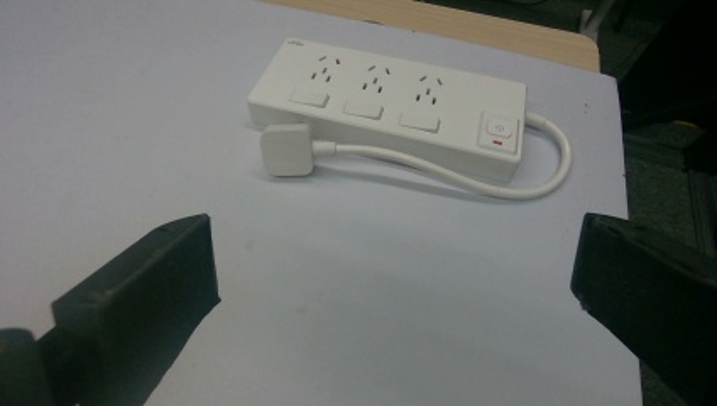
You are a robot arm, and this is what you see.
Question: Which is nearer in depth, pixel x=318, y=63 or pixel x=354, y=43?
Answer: pixel x=318, y=63

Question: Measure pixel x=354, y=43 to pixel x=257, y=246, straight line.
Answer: 0.234 meters

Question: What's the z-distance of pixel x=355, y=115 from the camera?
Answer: 0.280 meters

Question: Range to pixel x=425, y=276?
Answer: 0.238 meters

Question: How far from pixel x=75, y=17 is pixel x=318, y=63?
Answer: 0.292 meters

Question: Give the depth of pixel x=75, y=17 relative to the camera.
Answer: 0.391 meters

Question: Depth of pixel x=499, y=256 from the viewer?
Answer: 0.246 meters

